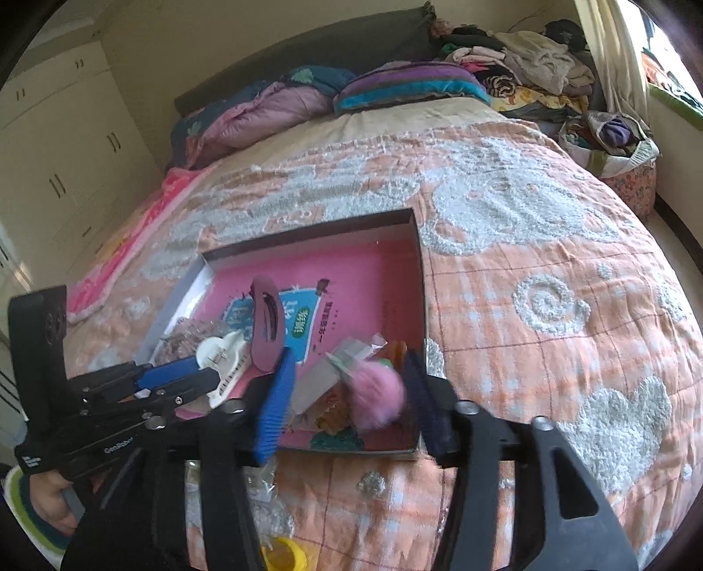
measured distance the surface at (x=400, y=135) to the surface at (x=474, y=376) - 55.8 cm
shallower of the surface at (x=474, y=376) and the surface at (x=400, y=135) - the surface at (x=474, y=376)
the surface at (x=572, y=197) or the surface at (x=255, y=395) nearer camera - the surface at (x=255, y=395)
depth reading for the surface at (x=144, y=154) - 196.6 cm
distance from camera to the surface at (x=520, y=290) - 20.0 cm
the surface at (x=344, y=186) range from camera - 43.5 cm
